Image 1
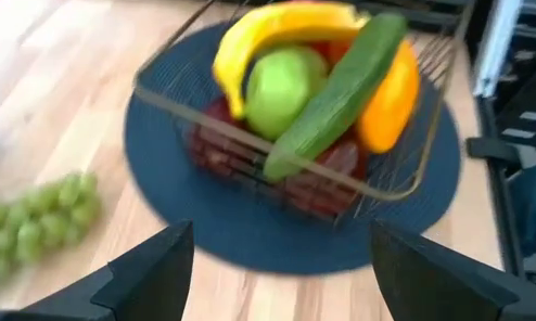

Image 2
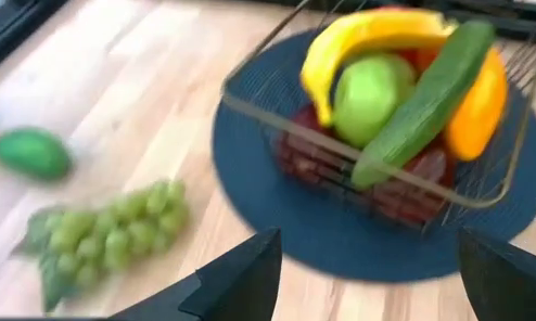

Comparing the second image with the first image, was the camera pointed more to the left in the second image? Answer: yes
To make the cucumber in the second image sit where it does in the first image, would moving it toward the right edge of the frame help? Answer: no
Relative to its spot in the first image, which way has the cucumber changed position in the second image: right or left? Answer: right
